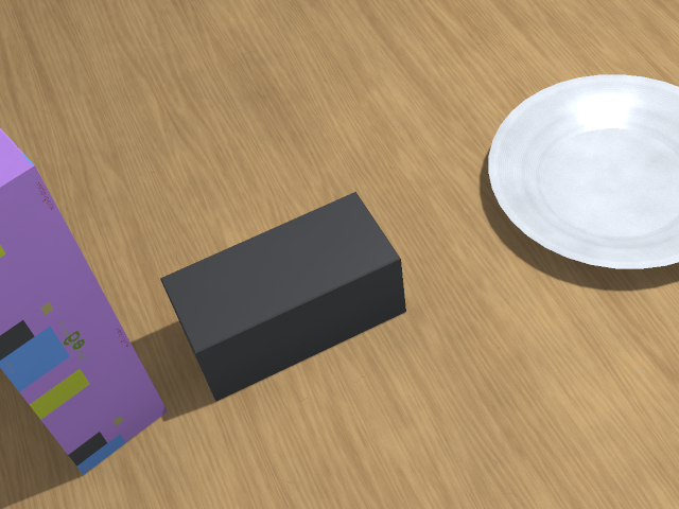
i need the depth for the box at x=286, y=294

0.539 meters

Range to the plate at x=594, y=170?

0.634 meters

What's the range from the camera to pixel x=116, y=361?

0.507 meters

